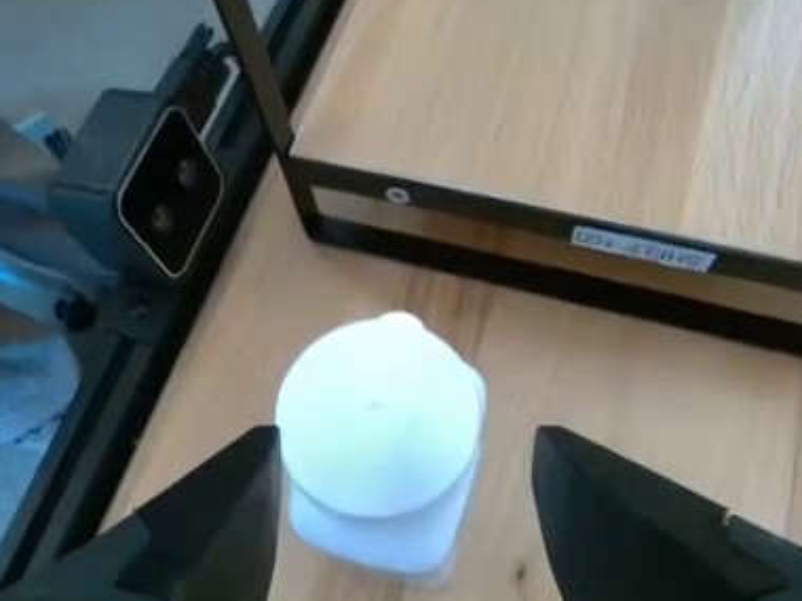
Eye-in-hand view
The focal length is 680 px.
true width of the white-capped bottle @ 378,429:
1.6 inches
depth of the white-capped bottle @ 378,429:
4.9 inches
